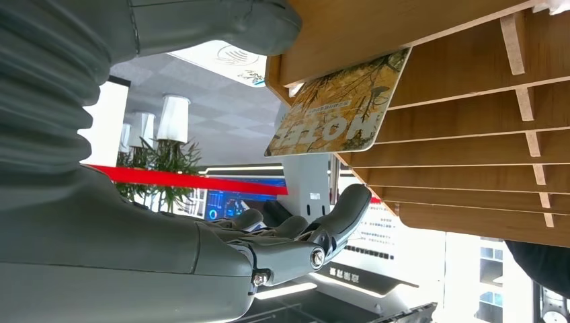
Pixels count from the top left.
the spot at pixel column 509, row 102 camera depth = 12.1 cm.
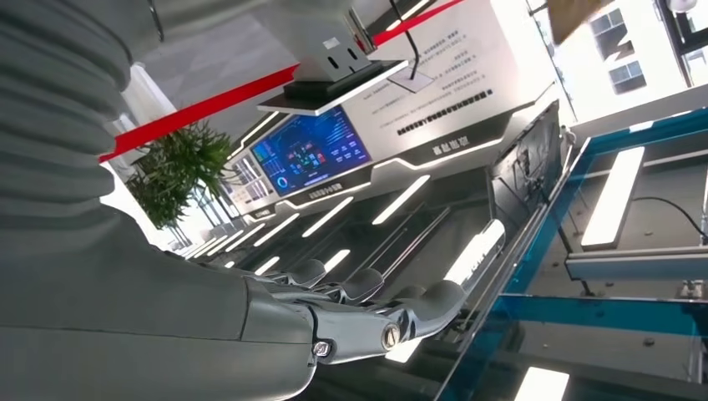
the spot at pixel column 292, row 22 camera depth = 125.6 cm.
